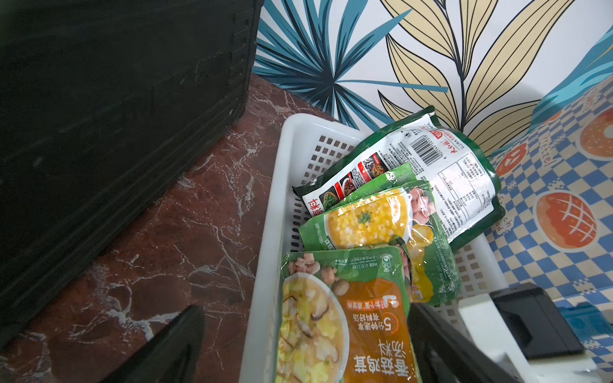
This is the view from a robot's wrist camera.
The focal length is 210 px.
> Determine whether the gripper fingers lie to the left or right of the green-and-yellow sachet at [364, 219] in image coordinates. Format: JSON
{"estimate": "left"}
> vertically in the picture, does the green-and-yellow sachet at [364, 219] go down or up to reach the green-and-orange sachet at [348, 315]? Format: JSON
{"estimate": "down"}
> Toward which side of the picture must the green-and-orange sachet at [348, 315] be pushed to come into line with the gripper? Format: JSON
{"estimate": "left"}
